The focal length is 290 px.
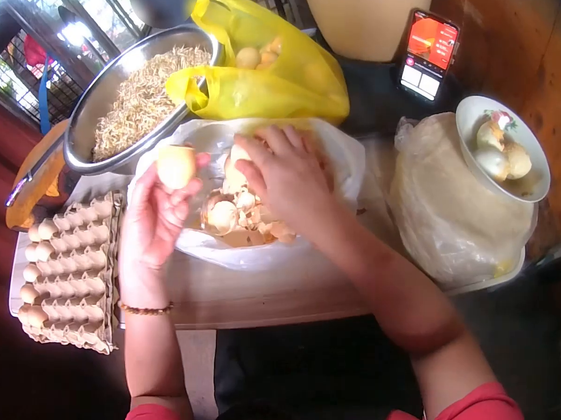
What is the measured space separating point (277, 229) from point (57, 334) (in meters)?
0.46

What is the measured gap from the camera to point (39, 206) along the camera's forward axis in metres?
0.55

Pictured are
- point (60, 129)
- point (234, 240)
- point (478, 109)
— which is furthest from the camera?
point (60, 129)

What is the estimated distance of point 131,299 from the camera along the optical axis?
0.30 meters

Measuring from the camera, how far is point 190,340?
3.720 ft

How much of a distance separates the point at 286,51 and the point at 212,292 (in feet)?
1.20

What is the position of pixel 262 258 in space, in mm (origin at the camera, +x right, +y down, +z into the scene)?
(-22, 60, 352)

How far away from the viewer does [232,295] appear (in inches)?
15.28

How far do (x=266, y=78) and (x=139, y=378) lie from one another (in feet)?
1.42

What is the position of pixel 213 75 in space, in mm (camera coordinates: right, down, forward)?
(-81, -168, 320)

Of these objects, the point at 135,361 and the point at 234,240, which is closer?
the point at 135,361

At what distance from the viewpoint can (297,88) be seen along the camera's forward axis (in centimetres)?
37.5

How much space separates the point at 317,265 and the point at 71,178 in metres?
0.61

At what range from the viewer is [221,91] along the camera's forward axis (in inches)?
13.26

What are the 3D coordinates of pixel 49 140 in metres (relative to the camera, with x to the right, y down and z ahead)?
(-0.660, -0.213, 0.606)

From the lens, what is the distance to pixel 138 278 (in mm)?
294

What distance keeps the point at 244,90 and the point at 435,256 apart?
30.8cm

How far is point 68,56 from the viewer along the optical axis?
1.63m

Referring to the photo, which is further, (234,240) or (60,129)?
(60,129)

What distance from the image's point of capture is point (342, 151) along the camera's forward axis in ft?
1.13

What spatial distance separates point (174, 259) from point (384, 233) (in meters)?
0.32

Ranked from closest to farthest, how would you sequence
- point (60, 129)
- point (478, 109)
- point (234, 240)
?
point (478, 109), point (234, 240), point (60, 129)

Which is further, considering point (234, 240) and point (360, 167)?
point (234, 240)
